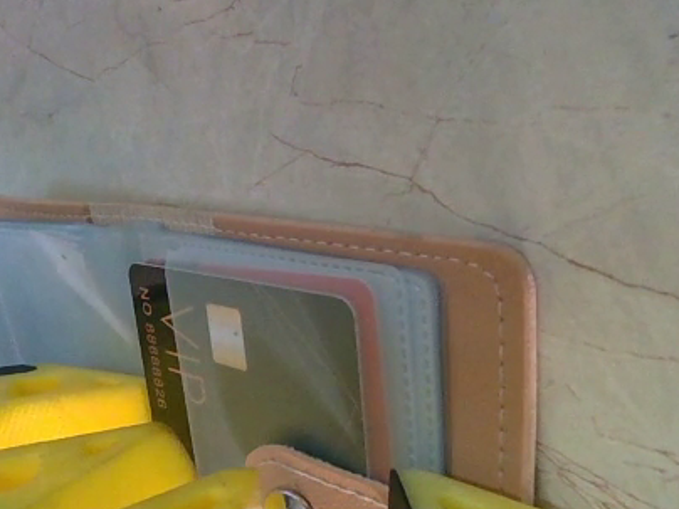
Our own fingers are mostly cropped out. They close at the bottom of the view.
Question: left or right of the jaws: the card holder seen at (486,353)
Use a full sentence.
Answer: For alignment with the card holder seen at (486,353), the direction of travel is right.

